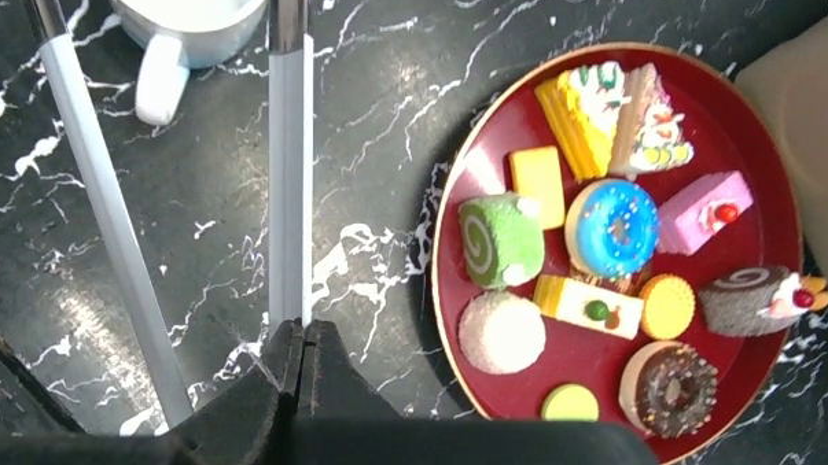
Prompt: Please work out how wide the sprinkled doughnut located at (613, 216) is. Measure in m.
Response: 0.065 m

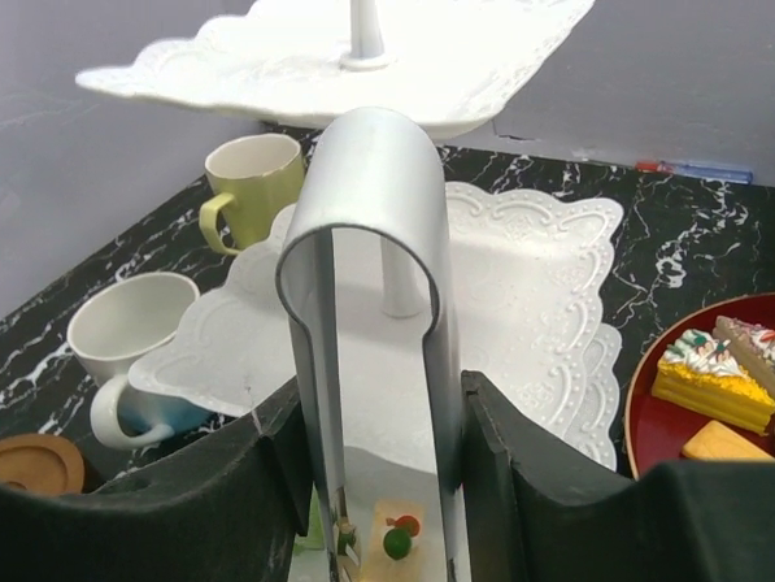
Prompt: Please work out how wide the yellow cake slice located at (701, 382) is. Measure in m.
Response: 0.044 m

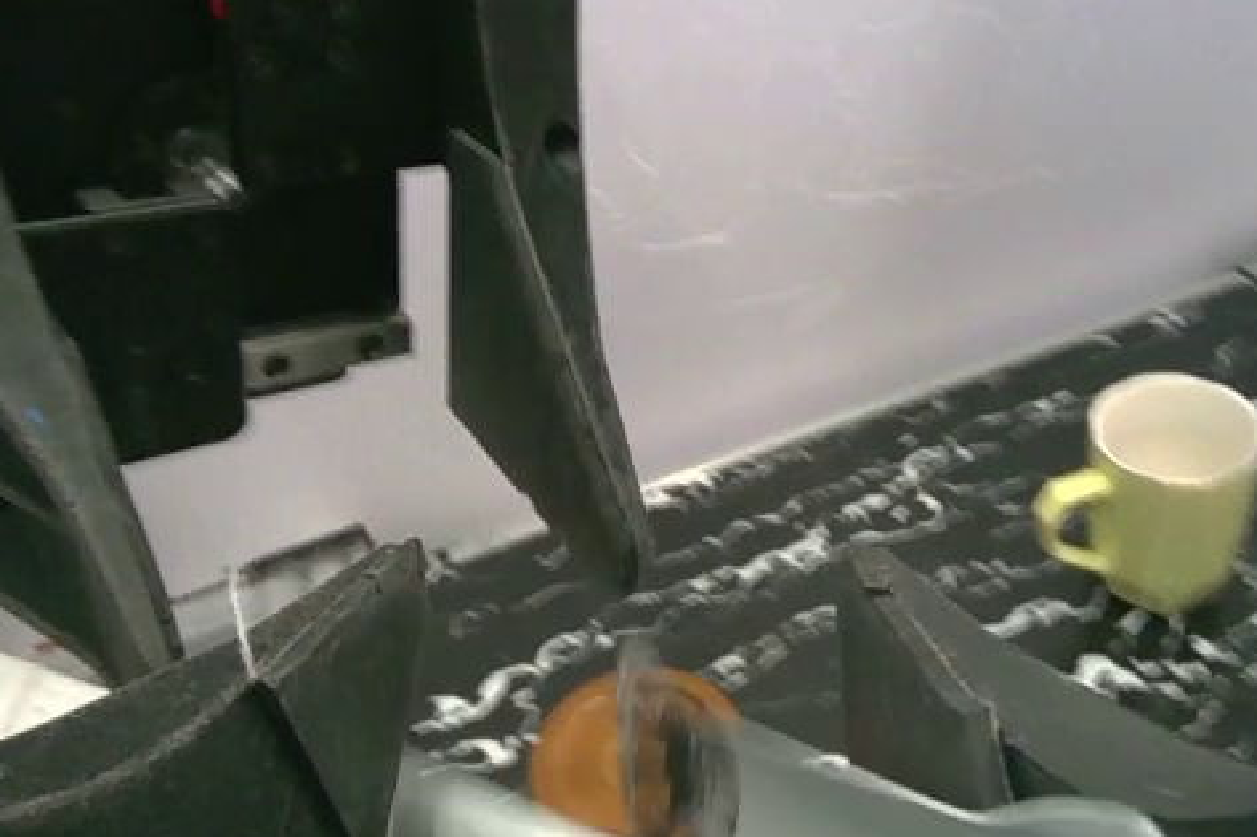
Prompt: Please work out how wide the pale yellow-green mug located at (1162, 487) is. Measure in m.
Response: 0.099 m

